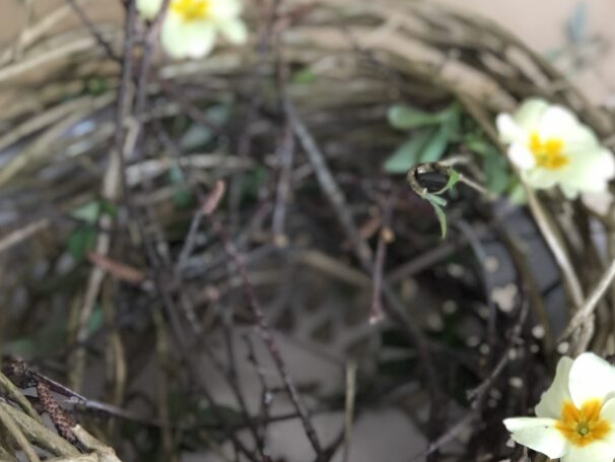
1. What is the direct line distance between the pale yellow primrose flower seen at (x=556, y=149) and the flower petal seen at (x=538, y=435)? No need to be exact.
9 centimetres.
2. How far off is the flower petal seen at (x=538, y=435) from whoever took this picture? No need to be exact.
33 centimetres.
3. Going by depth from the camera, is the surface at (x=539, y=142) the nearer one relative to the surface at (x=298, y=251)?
Yes.
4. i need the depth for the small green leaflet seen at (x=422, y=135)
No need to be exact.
42 centimetres.
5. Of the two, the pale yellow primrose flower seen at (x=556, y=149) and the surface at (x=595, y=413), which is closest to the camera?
The surface at (x=595, y=413).
